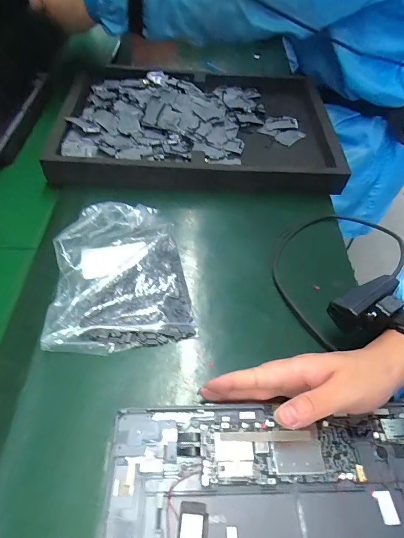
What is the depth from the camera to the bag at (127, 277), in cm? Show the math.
Edge pixels: (43, 324), (196, 325)
True size across the view ≈ 16.8 cm
Size in pixels = √((196 − 43)² + (325 − 324)²) = 153 px
Focal length ≈ 340 px
Depth = focal length × true size / size in pixels = 340 × 16.8 / 153 = 37.3 cm
